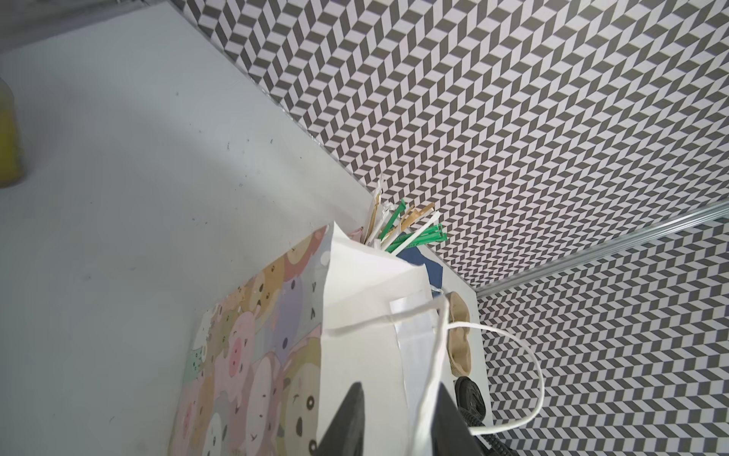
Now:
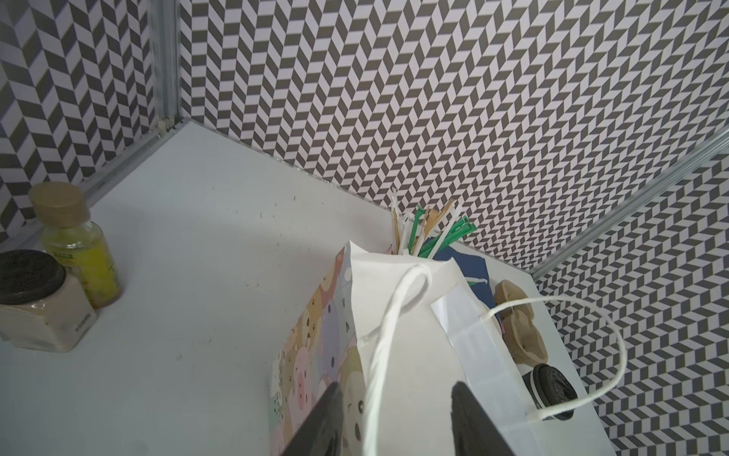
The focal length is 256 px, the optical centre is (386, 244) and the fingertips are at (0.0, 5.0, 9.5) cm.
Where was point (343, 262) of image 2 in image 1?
[322, 241]
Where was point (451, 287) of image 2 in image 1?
[414, 292]
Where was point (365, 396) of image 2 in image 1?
[318, 393]
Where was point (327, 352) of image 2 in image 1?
[279, 330]
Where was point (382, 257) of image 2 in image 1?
[361, 247]
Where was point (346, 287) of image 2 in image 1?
[320, 271]
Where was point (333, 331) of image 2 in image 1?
[293, 310]
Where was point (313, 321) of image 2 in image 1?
[269, 290]
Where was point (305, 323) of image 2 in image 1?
[257, 287]
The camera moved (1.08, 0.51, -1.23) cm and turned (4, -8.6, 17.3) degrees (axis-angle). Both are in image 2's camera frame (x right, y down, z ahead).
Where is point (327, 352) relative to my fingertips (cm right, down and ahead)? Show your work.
Match in image 1: (279, 330)
Lens distortion: small, but non-square pixels can throw off triangulation
Depth by eye: about 17.2 cm
Right of the camera: about -4.0 cm
Down from the camera: about 6.8 cm
From the fingertips = (right, down, depth) - fingertips = (-4.0, 6.8, 17.2) - (0.0, 5.0, 9.5) = (-4.0, 1.8, 7.7) cm
Between the fingers? no
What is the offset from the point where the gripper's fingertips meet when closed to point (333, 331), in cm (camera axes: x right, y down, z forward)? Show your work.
Match in image 1: (293, 310)
Lens distortion: small, but non-square pixels can throw off triangulation
Depth by eye: about 16.8 cm
Right of the camera: about -3.5 cm
Down from the camera: about 5.3 cm
From the fingertips = (right, down, depth) - fingertips = (-3.5, 5.3, 16.8) - (0.0, 5.0, 9.5) = (-3.5, 0.3, 7.3) cm
Between the fingers? no
